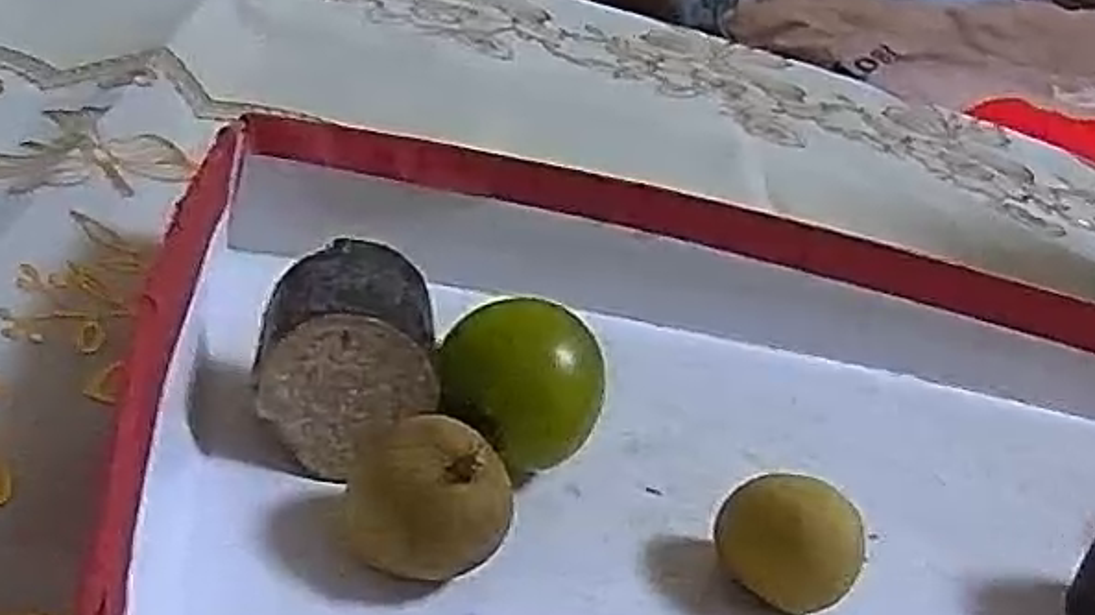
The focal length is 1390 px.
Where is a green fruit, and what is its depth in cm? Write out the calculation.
Position in the image: (521, 364)
Edges: (463, 318), (588, 433)
Apparent size = √((588 − 463)² + (433 − 318)²) = 170 px
Real size ≈ 3.2 cm
Depth = focal length × real size / apparent size = 1390 × 3.2 / 170 = 26.2 cm
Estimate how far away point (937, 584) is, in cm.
27.9
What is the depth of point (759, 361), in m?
0.34
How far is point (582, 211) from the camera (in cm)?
32.7
